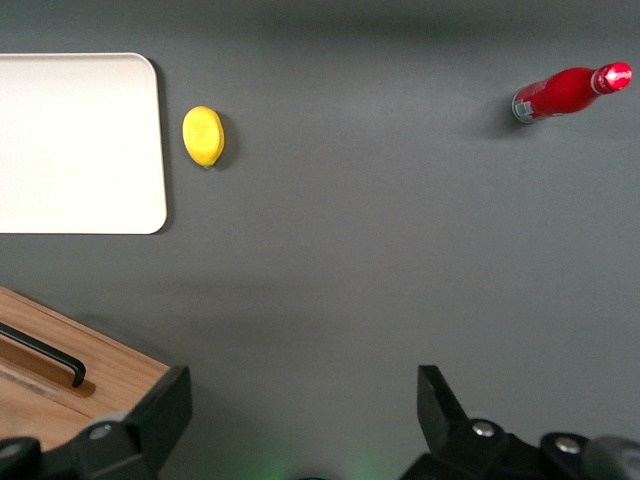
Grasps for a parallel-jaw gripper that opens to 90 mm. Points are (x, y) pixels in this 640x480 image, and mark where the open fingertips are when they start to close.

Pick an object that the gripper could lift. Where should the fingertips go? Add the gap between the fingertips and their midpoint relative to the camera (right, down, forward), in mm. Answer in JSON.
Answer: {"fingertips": [[207, 168], [214, 108]], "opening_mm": 90, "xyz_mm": [-172, -154, 580]}

